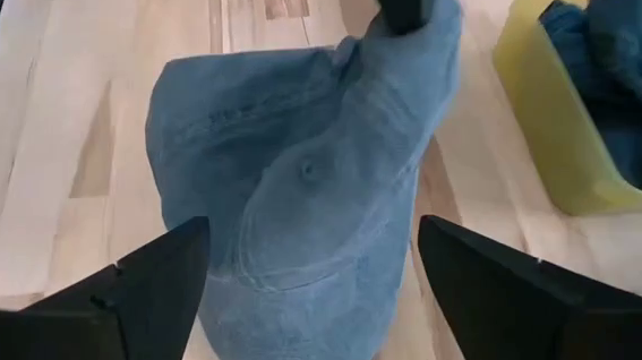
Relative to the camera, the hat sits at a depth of 12.7 cm.
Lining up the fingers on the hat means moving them 0.5 cm to the left and 0.1 cm up.
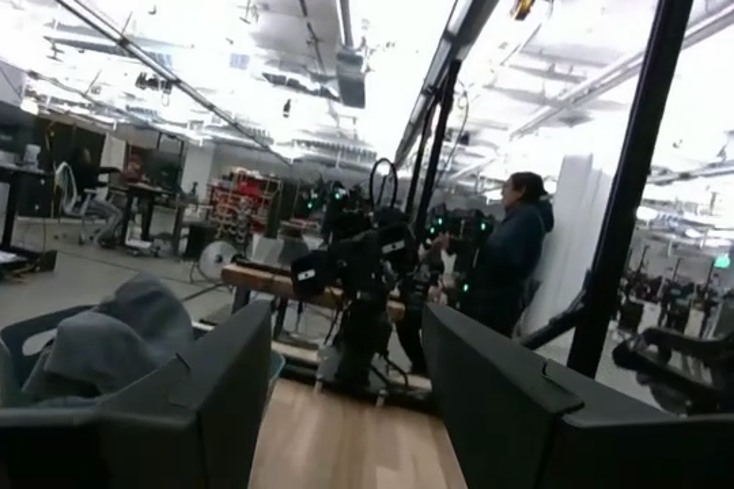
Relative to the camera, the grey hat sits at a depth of 40.7 cm.
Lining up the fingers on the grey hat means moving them 21.0 cm to the left and 16.9 cm down.
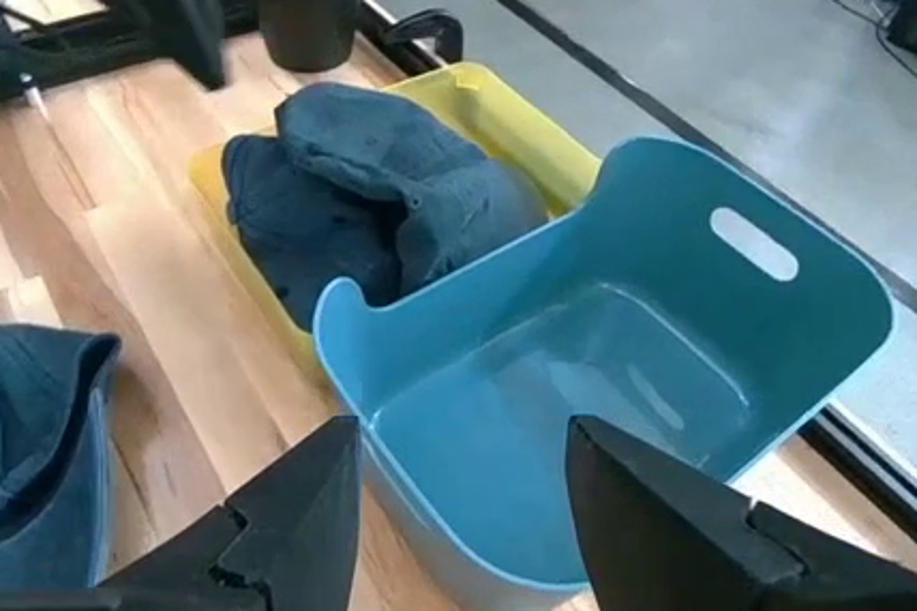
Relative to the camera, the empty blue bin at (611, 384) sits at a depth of 45.3 cm.
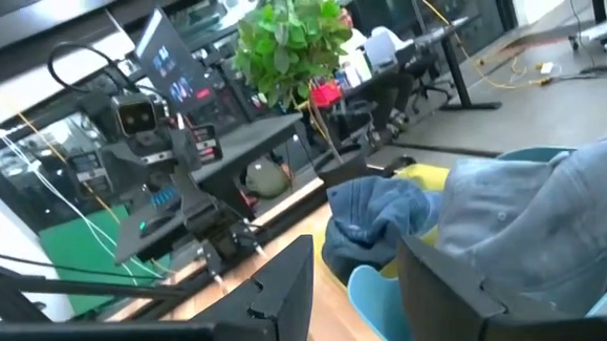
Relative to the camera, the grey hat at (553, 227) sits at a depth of 24.6 cm.
